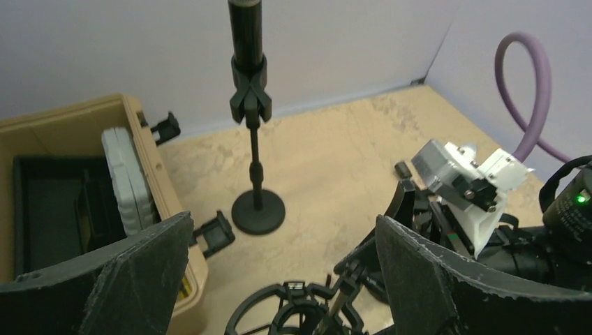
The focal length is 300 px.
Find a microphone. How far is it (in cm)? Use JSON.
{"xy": [247, 17], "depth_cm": 31.4}
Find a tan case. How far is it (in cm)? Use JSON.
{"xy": [58, 132], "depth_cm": 53.6}
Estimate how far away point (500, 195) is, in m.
0.190
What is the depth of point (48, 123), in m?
0.521
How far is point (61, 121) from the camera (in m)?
0.530
